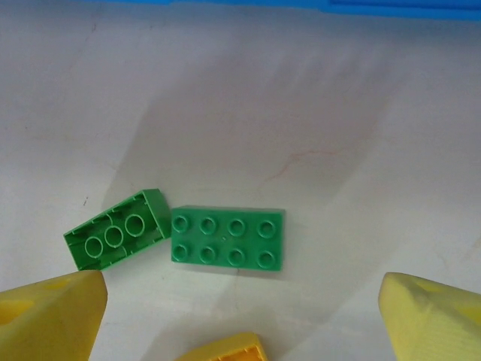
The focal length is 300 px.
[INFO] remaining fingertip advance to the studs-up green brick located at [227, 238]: 0.061 m
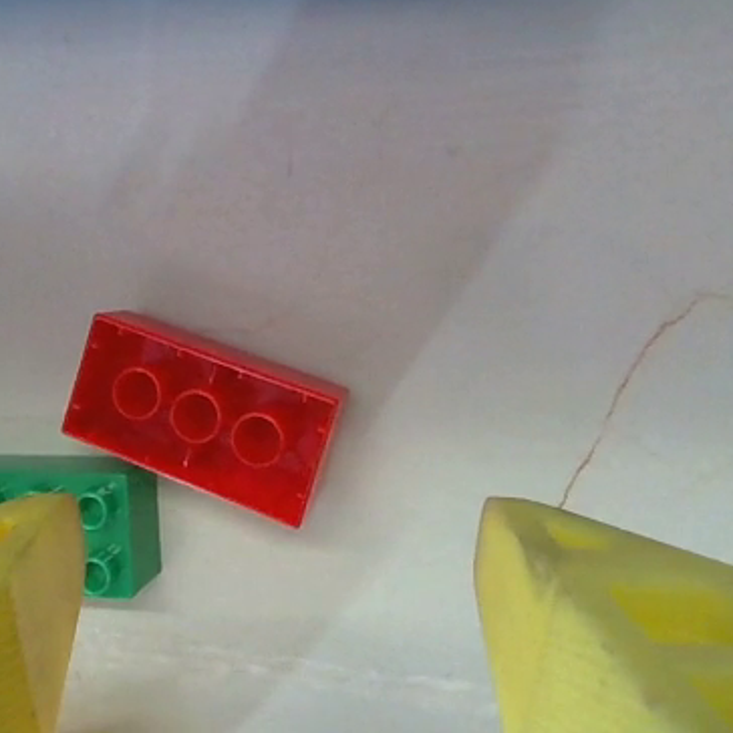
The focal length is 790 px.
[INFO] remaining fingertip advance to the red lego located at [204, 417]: 0.085 m
